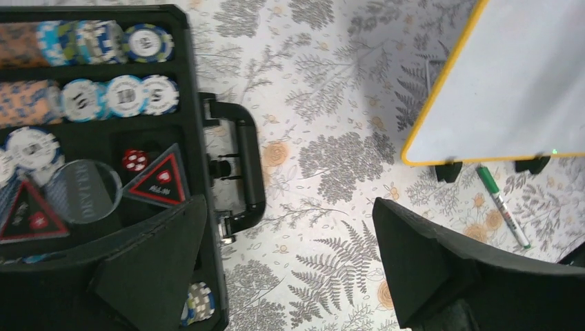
Q1. Where along the depth axis is the point at (236, 102), counting from the camera? Tell me briefly.
A1. It's about 35.4 cm away.

Q2. Camera-wise, the point at (63, 147) or the point at (228, 87), which is closer? Tell me briefly.
A2. Pretty sure it's the point at (63, 147).

Q3. Depth of the point at (240, 153) from the viewer? Tell me briefly.
A3. Estimated at 33.3 cm.

